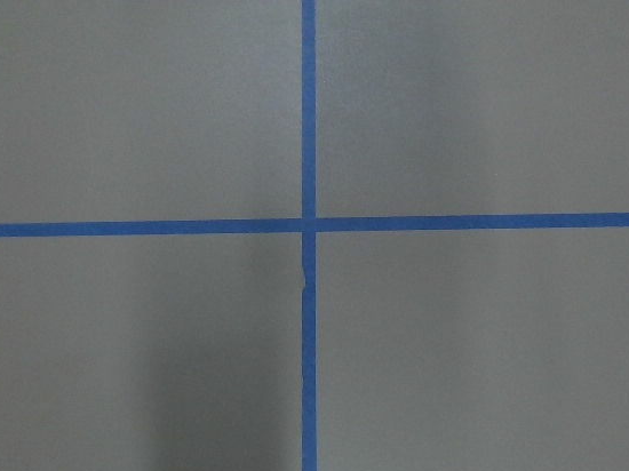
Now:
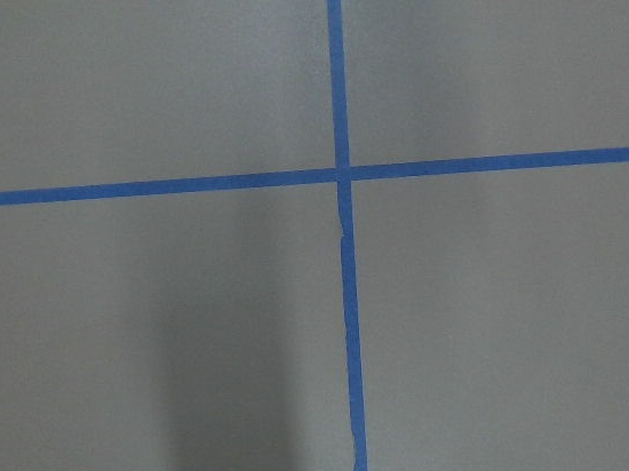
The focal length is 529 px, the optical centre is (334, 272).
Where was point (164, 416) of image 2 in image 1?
[109, 463]
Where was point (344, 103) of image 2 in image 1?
[314, 156]
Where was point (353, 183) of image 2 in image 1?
[318, 234]
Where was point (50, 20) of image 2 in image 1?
[31, 59]
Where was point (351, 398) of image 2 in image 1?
[304, 454]
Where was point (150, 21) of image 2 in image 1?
[128, 66]
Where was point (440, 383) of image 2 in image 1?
[396, 443]
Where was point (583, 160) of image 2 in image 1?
[547, 224]
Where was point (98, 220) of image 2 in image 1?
[60, 257]
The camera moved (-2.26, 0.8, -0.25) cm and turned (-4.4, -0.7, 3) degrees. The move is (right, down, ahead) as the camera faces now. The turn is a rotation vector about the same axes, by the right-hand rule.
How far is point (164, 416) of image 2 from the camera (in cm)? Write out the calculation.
Match in image 1: (109, 463)
Lens distortion: small
With the camera's turn undone = (109, 463) rotated by (4.4, 0.7, -3) degrees = (131, 428)
Disparity in x = 131 - 164 = -33 px
Pixels from centre = 131 - 334 = -203 px
Depth = (focal length · move right - pixels from centre · move ahead) / disparity = (529 · (-2.26) - (-203) · (-0.25)) / (-33) = (-1195.54 - 50.75) / (-33) = -1246.29 / (-33) = 37.8 cm
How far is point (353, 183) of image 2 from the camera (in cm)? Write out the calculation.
Match in image 1: (318, 234)
Lens distortion: small
With the camera's turn undone = (318, 234) rotated by (4.4, 0.7, -3) degrees = (321, 194)
Disparity in x = 321 - 353 = -32 px
Pixels from centre = 321 - 334 = -13 px
Depth = (focal length · move right - pixels from centre · move ahead) / disparity = (529 · (-2.26) - (-13) · (-0.25)) / (-32) = (-1195.54 - 3.25) / (-32) = -1198.79 / (-32) = 37.5 cm
